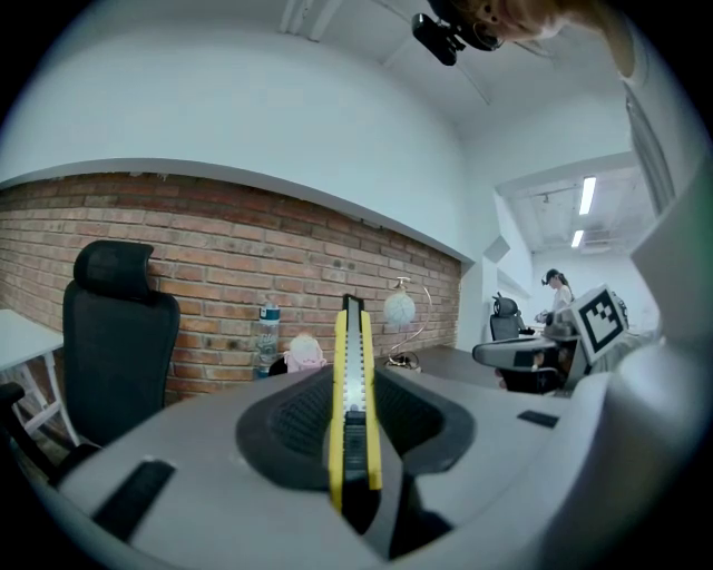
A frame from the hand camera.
### Calculate the distance from the surface at <232, 327> to the surface at <413, 251>. A rough figure will do.
39 in.

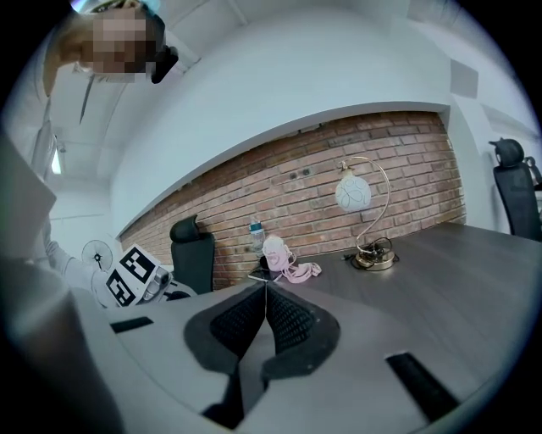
### Calculate the distance from the surface at <354, 118> to the surface at <352, 128>. A rough figure will do.
3 in.

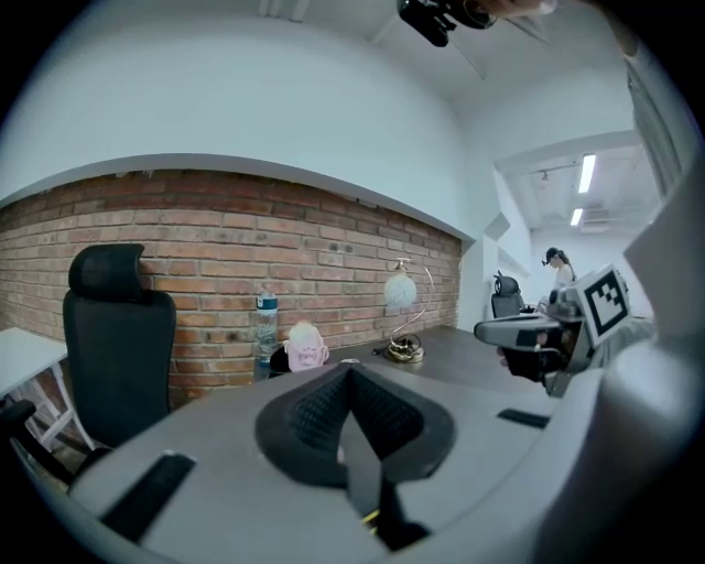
### Calculate the distance from the surface at <228, 264> to the surface at <229, 145>. A rough figure will do.
15 in.

